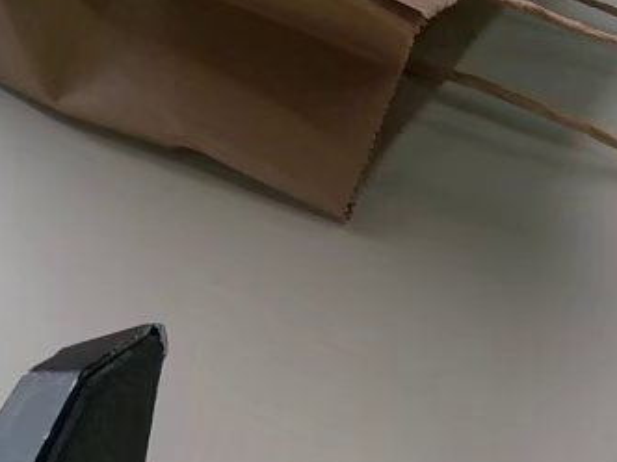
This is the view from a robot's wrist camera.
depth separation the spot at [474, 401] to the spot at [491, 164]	2.2 in
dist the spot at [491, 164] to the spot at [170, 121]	3.7 in
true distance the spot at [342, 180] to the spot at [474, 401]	2.7 in
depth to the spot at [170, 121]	8.4 in
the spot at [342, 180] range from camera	7.9 in
